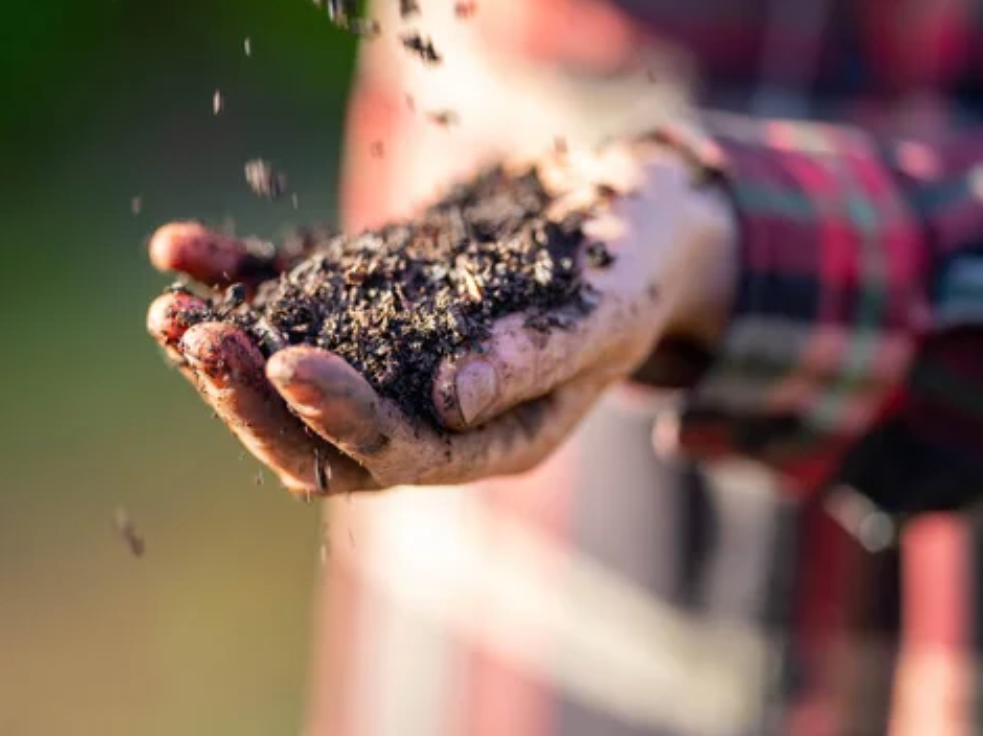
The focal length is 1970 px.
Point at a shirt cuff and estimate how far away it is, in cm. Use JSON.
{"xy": [808, 300], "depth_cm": 51.0}
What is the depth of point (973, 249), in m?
0.516
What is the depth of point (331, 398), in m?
0.399
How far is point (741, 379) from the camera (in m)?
0.513
